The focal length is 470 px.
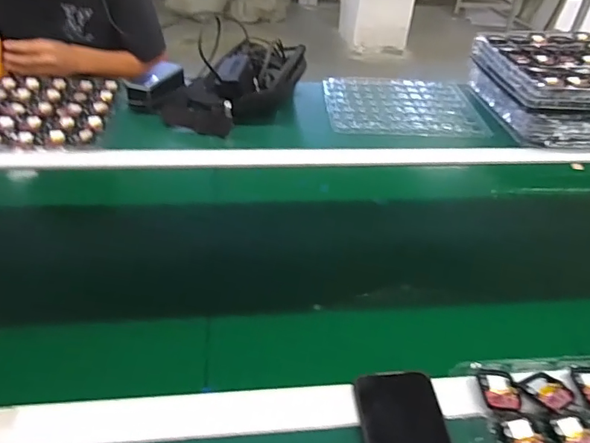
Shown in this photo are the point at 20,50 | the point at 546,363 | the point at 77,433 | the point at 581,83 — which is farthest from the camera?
the point at 20,50

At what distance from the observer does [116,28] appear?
3.632ft

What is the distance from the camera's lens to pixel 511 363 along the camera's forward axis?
1.598 ft

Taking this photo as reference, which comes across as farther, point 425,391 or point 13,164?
point 13,164

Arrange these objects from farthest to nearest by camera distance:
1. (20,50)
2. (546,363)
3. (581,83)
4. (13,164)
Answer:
(20,50)
(581,83)
(13,164)
(546,363)

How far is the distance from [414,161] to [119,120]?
1.792 ft

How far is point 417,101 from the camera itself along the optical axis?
3.296ft

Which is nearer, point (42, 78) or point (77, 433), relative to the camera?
point (77, 433)

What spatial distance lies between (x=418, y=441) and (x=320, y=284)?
100.9cm

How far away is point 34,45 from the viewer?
0.966 metres

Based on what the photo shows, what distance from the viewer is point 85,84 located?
95.5 cm

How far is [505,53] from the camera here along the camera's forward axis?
92.7 cm

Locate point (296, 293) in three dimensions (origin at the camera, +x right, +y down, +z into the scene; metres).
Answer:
(0.004, 0.213, 1.407)

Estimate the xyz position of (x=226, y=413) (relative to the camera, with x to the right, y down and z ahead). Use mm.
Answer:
(-64, 180, 443)

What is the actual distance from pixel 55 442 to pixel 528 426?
1.395 ft

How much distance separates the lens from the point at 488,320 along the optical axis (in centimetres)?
60.4

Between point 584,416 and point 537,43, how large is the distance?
781 millimetres

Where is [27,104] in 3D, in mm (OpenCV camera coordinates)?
(-491, -214, 867)

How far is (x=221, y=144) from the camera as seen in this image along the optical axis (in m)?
0.866

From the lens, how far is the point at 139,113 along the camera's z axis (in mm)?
881

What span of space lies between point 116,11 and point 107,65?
0.122 meters

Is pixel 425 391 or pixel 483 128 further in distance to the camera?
pixel 483 128

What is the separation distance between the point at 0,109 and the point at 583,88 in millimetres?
1026
